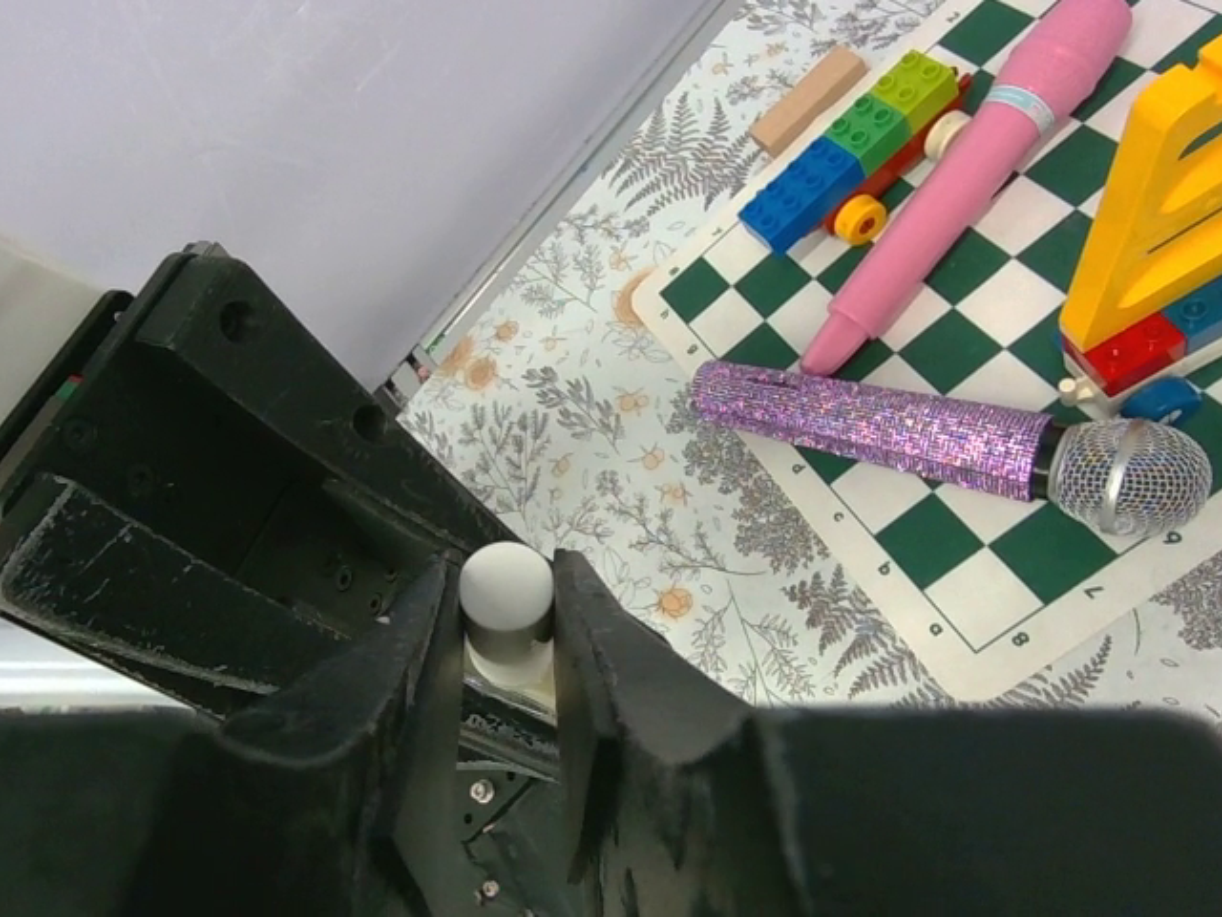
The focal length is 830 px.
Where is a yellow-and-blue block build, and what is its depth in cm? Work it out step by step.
Pixel: (911, 94)
Endpoints: (830, 127), (871, 172)
Size in pixels = sqrt((871 - 830)^2 + (172 - 127)^2) = 61 px
Actual size ≈ 3.5 cm
Depth = focal length * actual size / size in pixels = 830 * 3.5 / 61 = 47.6 cm
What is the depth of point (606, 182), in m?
0.628
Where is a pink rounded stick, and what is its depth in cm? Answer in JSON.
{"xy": [1053, 71], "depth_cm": 41.4}
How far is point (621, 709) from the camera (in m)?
0.077
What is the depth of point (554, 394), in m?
0.588
